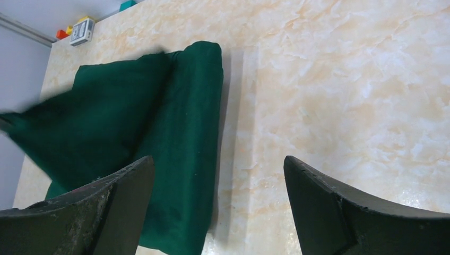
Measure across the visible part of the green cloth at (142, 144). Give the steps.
Actual size ≈ 25.8 cm
Endpoints: (8, 134), (216, 150)
Size in pixels = √((216 − 8)² + (150 − 134)²) = 209 px
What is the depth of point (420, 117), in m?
0.244
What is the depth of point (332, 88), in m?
0.297
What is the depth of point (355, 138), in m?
0.271
